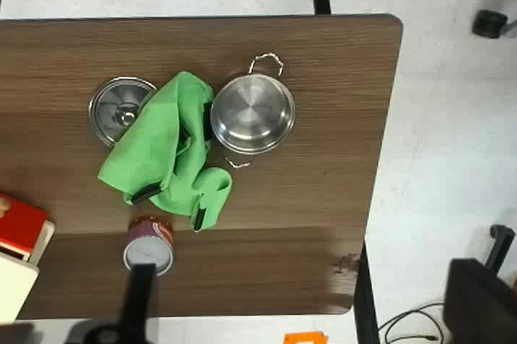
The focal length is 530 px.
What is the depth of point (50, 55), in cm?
61.3
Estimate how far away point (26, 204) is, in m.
0.716
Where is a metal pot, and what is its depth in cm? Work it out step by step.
Pixel: (253, 114)
Endpoints: (221, 143), (283, 85)
Size in pixels = √((283 − 221)² + (143 − 85)²) = 85 px
Physical size ≈ 10.1 cm
Depth = focal length × physical size / size in pixels = 530 × 10.1 / 85 = 63.0 cm
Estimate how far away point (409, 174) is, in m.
1.416
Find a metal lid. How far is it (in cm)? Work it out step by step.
Pixel: (120, 108)
Endpoints: (95, 130), (137, 78)
Size in pixels = √((137 − 95)² + (130 − 78)²) = 67 px
Physical size ≈ 8.4 cm
Depth = focal length × physical size / size in pixels = 530 × 8.4 / 67 = 66.4 cm
